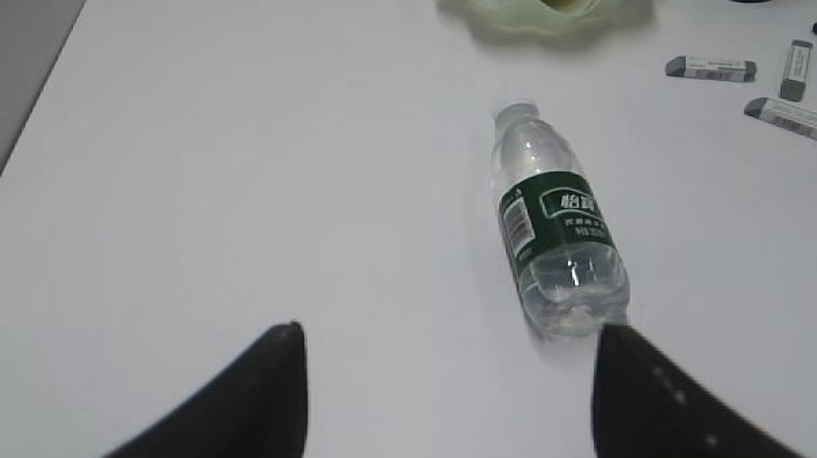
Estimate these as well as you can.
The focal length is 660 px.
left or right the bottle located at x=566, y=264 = right
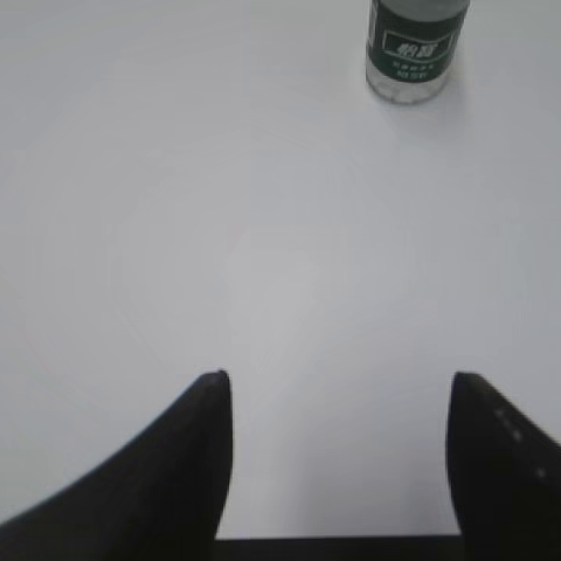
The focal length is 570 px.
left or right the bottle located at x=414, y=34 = right
